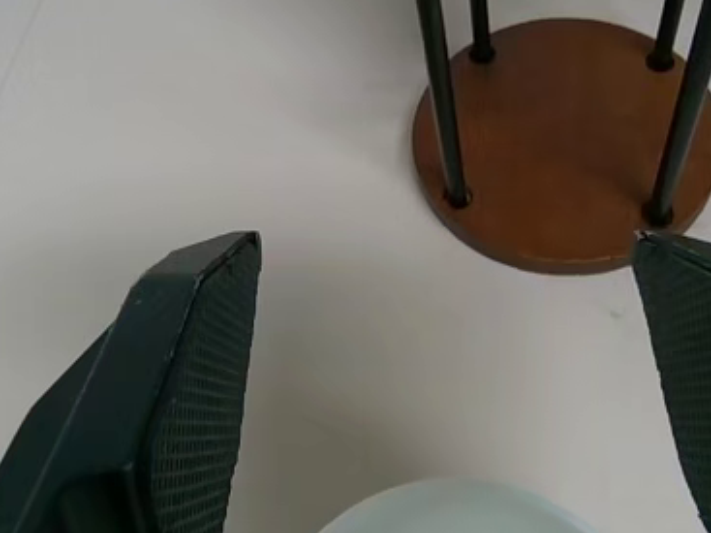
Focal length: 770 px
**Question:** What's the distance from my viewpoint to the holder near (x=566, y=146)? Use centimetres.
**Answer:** 25.5 centimeters

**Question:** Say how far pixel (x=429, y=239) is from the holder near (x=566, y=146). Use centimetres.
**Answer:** 5.6 centimeters

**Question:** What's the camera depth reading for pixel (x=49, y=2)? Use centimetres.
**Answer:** 35.3 centimeters

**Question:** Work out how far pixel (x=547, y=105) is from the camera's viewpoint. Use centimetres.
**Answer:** 26.4 centimeters

